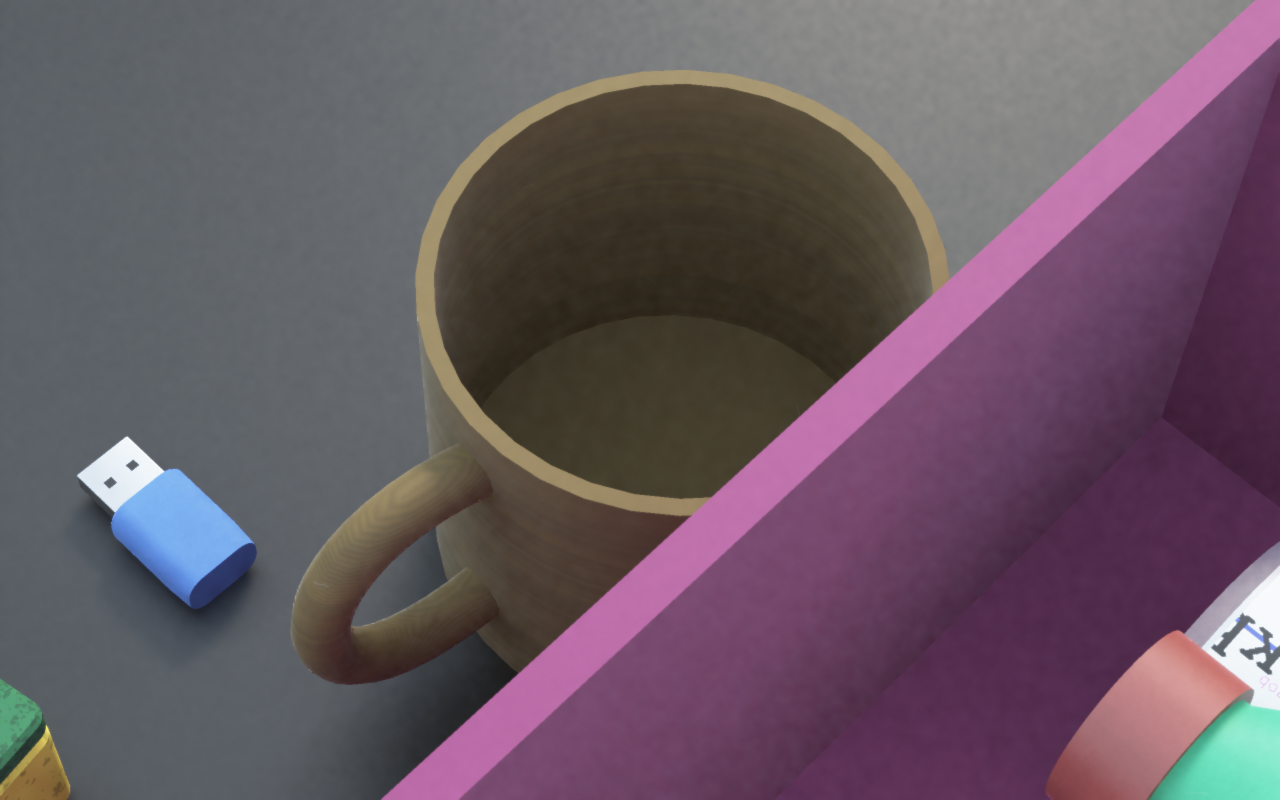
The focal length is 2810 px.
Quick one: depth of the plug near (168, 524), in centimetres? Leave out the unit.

50.7

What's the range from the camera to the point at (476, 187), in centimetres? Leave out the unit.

47.2

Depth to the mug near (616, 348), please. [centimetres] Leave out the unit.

53.6

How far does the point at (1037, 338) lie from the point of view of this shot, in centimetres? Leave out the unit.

43.3

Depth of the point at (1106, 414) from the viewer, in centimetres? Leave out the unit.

49.7

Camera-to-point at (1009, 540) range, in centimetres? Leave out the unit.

50.1

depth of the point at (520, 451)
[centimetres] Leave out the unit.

44.1

